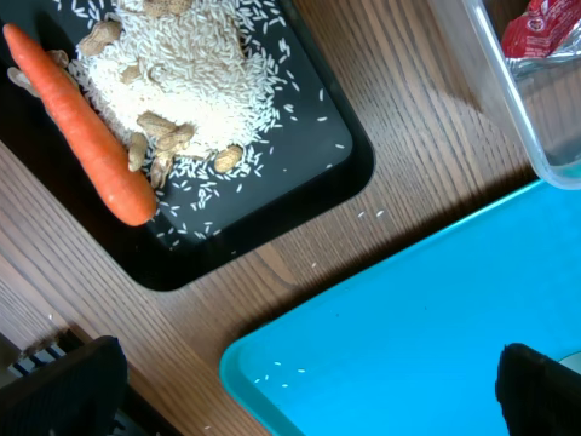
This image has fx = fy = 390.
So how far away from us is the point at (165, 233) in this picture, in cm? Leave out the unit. 30.6
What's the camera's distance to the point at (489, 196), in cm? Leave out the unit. 27.9
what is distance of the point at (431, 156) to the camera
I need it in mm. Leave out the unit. 269
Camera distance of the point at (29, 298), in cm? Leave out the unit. 34.5
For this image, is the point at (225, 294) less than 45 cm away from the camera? yes
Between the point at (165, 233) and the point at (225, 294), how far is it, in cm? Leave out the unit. 7.2
